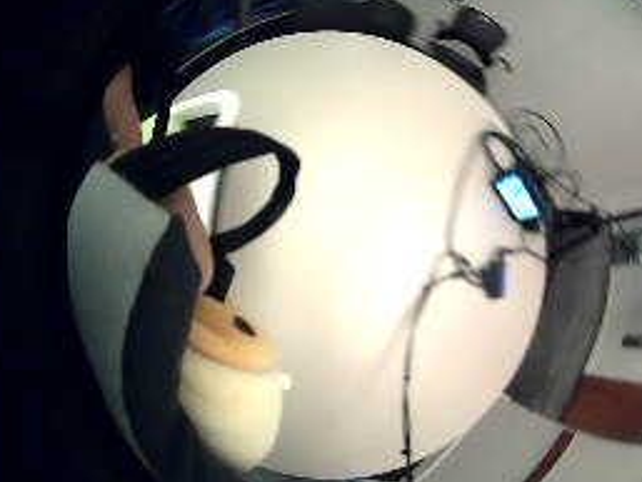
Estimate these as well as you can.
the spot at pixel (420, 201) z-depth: 11 in.
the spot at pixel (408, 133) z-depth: 11 in.
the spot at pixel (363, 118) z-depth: 11 in.
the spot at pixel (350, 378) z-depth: 11 in.
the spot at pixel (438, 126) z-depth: 11 in.
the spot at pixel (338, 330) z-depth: 11 in.
